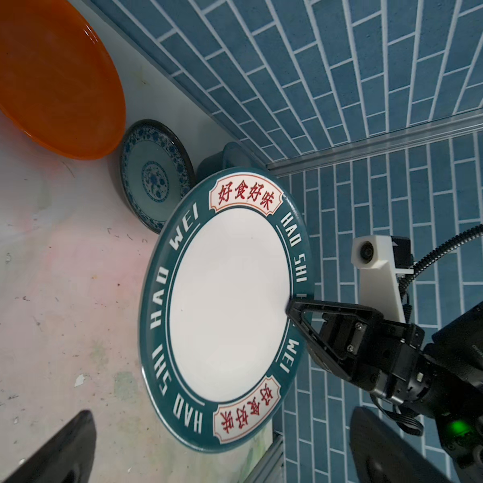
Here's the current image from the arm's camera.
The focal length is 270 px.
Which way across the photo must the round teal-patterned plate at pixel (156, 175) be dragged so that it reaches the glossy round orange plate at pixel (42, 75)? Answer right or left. left
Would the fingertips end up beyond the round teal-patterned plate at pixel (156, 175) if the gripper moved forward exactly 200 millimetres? no
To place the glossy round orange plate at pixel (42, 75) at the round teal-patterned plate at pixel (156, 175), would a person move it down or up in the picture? down
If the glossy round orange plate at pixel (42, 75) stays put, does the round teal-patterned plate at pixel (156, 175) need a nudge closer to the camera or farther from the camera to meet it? closer
